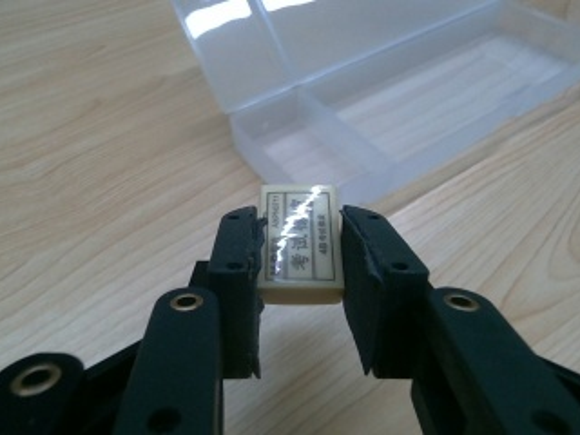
Camera distance of the spot at pixel 225,156, in centimeters? A rough figure will do.
=> 20 cm
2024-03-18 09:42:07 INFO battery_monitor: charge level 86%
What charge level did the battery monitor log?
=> 86%
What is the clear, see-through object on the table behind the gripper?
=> A plastic case
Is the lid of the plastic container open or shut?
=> Open
For this image, determine the depth of the spot at pixel 385,350. Use centimeters. A rough figure will do.
=> 8 cm
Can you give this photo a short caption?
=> Gripper holding a small cream block
Between the box located at 385,100 and the small cream eraser located at 299,245, which is further from where the shot was taken?
=> The box
